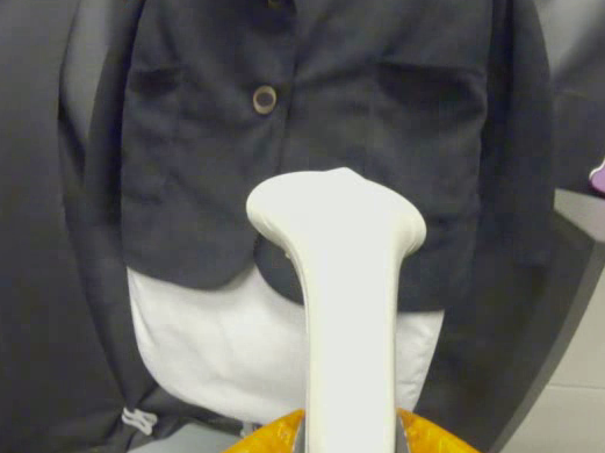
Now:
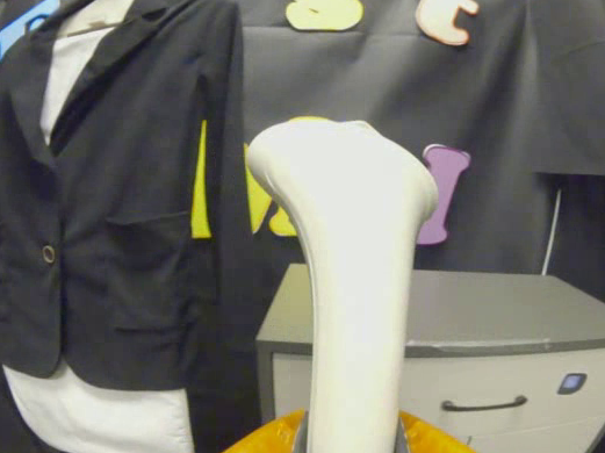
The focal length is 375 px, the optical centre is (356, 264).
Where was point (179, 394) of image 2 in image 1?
[435, 320]
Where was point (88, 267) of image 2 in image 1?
[333, 121]
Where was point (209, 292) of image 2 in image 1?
[500, 182]
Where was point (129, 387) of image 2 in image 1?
hidden
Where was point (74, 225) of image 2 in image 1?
[318, 65]
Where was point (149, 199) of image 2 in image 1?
[445, 45]
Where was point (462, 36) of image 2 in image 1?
out of view
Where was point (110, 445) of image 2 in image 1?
[286, 396]
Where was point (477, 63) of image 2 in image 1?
out of view
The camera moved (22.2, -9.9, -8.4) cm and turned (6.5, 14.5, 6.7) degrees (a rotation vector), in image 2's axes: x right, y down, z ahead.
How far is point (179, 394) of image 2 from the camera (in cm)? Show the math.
In image 1: (435, 320)
Lens distortion: too large to triangulate
Estimated depth ≈ 41.3 cm
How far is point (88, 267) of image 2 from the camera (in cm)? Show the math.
In image 1: (333, 121)
Lens distortion: too large to triangulate
Estimated depth ≈ 36.7 cm
